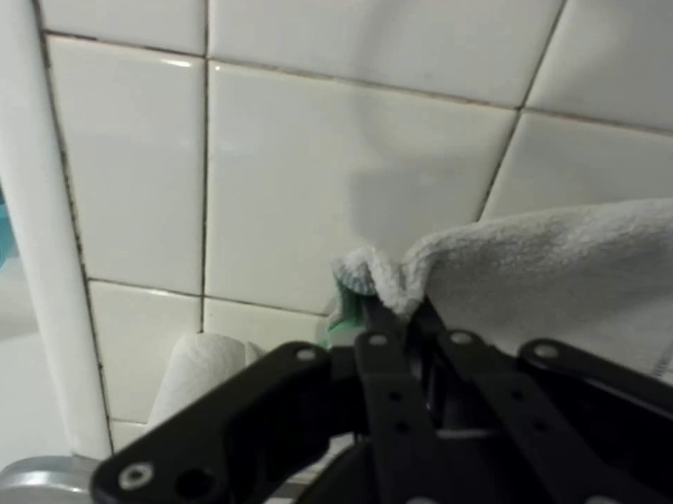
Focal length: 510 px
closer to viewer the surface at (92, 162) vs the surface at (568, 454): The surface at (568, 454)
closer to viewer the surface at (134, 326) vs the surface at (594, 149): The surface at (594, 149)
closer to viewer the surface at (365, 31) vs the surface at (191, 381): The surface at (365, 31)
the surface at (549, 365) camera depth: 0.12 meters
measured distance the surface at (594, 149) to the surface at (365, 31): 0.09 meters
